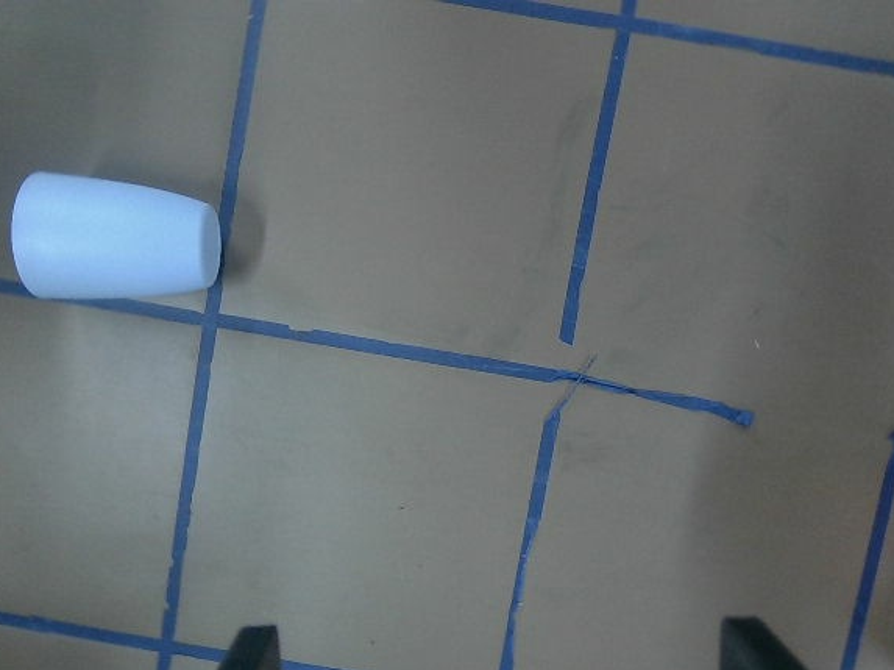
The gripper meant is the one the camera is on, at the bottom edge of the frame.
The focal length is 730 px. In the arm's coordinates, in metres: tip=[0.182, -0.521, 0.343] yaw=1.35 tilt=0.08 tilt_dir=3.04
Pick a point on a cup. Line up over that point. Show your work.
Cup: pixel (92, 238)
Going straight down, the gripper lands at: (469, 449)
Error right in the picture ~ -0.222 m
Error up in the picture ~ 0.141 m
Picture right, in the arm's axes = (cos(yaw), sin(yaw)) = (cos(1.35), sin(1.35)) = (0.219, 0.976)
Picture up, in the arm's axes = (-sin(yaw), cos(yaw)) = (-0.976, 0.219)
Move = error right * picture right + error up * picture up = -0.222 * (0.219, 0.976) + 0.141 * (-0.976, 0.219) = (-0.186, -0.186) m
Target = tip + move = (0.182, -0.521) + (-0.186, -0.186) = (-0.004, -0.707) m
Distance to move = sqrt((-0.186)**2 + (-0.186)**2) = 0.263 m
Lined up before moving (within 0.02 m)? 0.263 >= 0.02, so no
